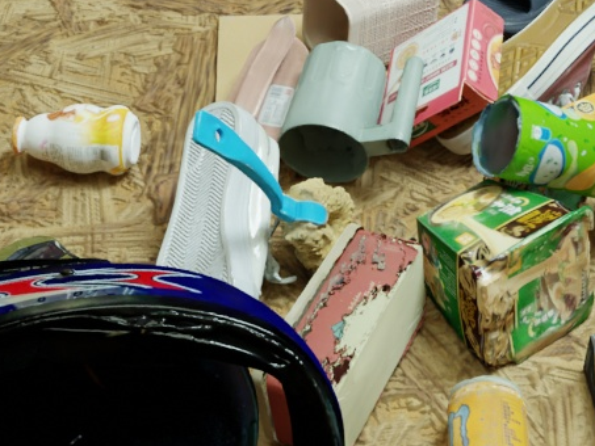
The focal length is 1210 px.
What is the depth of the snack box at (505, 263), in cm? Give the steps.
Edges: (500, 184), (500, 367)
Real size across the line of sight: about 14.6 cm
Size in pixels = 367 - 184 = 183 px
Depth = focal length * real size / size in pixels = 1210 * 14.6 / 183 = 96.5 cm
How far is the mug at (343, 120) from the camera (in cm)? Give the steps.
Edges: (361, 46), (332, 183)
Real size across the line of sight: about 12.5 cm
Size in pixels = sqrt((361 - 332)^2 + (183 - 46)^2) = 140 px
Depth = focal length * real size / size in pixels = 1210 * 12.5 / 140 = 108.0 cm
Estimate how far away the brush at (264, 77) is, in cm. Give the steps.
Edges: (289, 16), (254, 117)
Real size across the line of sight: about 9.9 cm
Size in pixels = sqrt((289 - 254)^2 + (117 - 16)^2) = 107 px
Depth = focal length * real size / size in pixels = 1210 * 9.9 / 107 = 112.0 cm
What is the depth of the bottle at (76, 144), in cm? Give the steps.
Edges: (12, 135), (141, 141)
Real size across the line of sight: about 11.6 cm
Size in pixels = sqrt((141 - 12)^2 + (141 - 135)^2) = 129 px
Depth = focal length * real size / size in pixels = 1210 * 11.6 / 129 = 108.8 cm
